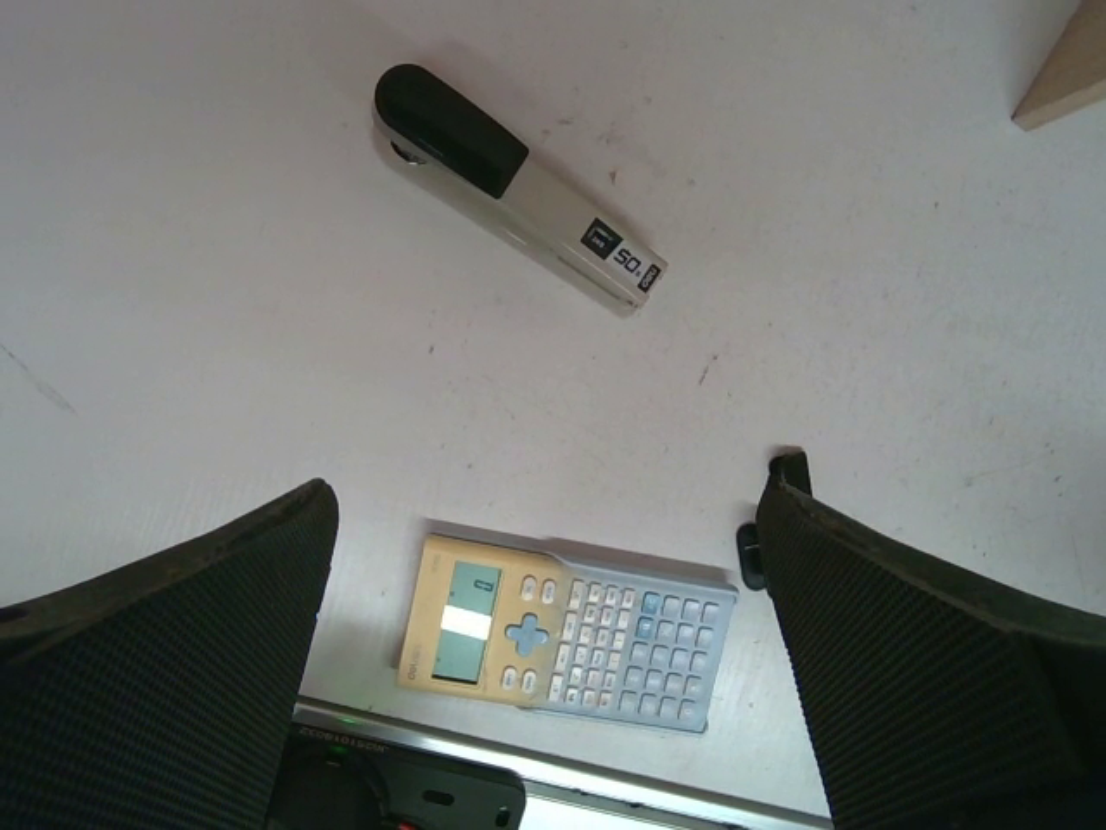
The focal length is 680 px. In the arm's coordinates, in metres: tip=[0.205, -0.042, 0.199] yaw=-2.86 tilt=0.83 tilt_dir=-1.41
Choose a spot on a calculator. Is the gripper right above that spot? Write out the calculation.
Calculator: pixel (571, 632)
Where the gripper would land: (496, 429)
Offset right in the picture ~ 0.036 m
Offset up in the picture ~ -0.100 m
Picture right, in the arm's axes = (cos(yaw), sin(yaw)) = (cos(-2.86), sin(-2.86)) = (-0.961, -0.278)
Picture up, in the arm's axes = (-sin(yaw), cos(yaw)) = (0.278, -0.961)
Move = offset right * picture right + offset up * picture up = 0.036 * (-0.961, -0.278) + (-0.100) * (0.278, -0.961) = (-0.062, 0.086) m
Target = tip + move = (0.205, -0.042) + (-0.062, 0.086) = (0.143, 0.044) m
Distance to move = sqrt((-0.062)**2 + 0.086**2) = 0.106 m
Lined up (within 0.02 m)? 0.106 >= 0.02, so no
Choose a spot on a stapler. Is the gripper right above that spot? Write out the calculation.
Stapler: pixel (519, 182)
Where the gripper would land: (496, 429)
Offset right in the picture ~ 0.006 m
Offset up in the picture ~ 0.108 m
Picture right, in the arm's axes = (cos(yaw), sin(yaw)) = (cos(-2.86), sin(-2.86)) = (-0.961, -0.278)
Picture up, in the arm's axes = (-sin(yaw), cos(yaw)) = (0.278, -0.961)
Move = offset right * picture right + offset up * picture up = 0.006 * (-0.961, -0.278) + 0.108 * (0.278, -0.961) = (0.024, -0.105) m
Target = tip + move = (0.205, -0.042) + (0.024, -0.105) = (0.229, -0.147) m
Distance to move = sqrt(0.024**2 + (-0.105)**2) = 0.108 m
Lined up (within 0.02 m)? 0.108 >= 0.02, so no
